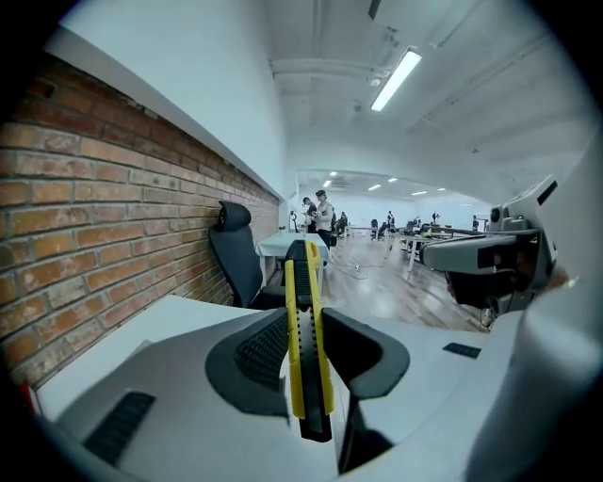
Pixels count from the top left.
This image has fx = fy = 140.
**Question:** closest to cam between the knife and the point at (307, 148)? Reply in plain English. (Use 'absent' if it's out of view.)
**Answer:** The knife is nearer the lens.

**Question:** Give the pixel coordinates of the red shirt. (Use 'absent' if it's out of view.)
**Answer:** absent

